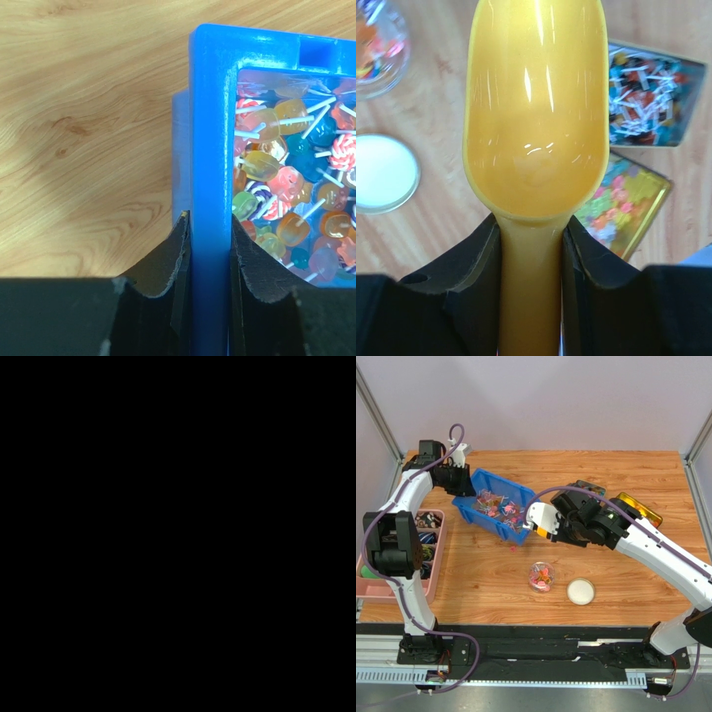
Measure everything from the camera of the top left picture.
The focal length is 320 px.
- Point x=197, y=23 closer than the candies at pixel x=331, y=192? Reply YES or NO.
- NO
- Distance, point x=166, y=268 to the candies at pixel x=331, y=192?
- 17 cm
- Can you see whether point x=211, y=273 or point x=272, y=186 is farther from the camera?
- point x=272, y=186
